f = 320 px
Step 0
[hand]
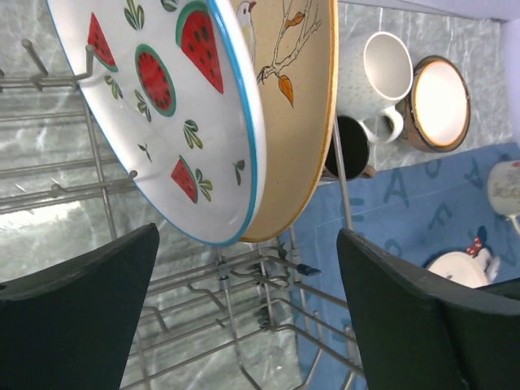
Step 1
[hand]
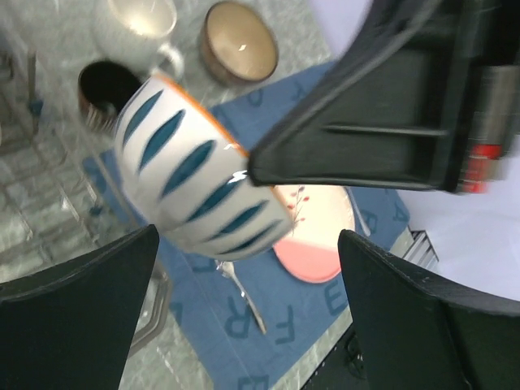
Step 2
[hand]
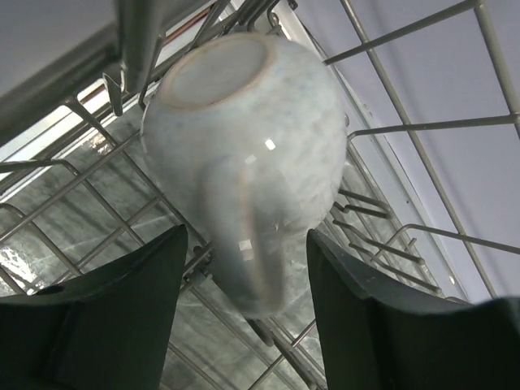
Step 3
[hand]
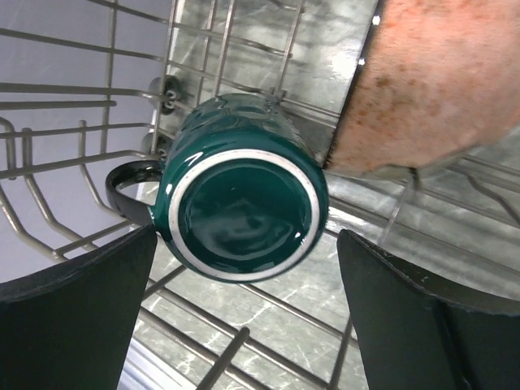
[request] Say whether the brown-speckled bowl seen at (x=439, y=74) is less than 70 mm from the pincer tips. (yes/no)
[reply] No.
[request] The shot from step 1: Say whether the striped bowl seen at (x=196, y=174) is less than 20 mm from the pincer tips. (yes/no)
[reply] No.
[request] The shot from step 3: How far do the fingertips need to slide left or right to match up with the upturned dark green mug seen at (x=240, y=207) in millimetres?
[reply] 3 mm to the left.
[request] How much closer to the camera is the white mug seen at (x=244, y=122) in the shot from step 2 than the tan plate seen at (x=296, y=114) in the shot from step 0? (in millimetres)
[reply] 51 mm.
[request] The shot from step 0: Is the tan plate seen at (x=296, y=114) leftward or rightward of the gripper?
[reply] Right.
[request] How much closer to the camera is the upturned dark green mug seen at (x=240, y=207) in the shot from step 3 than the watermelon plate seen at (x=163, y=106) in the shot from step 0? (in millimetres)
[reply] 38 mm.
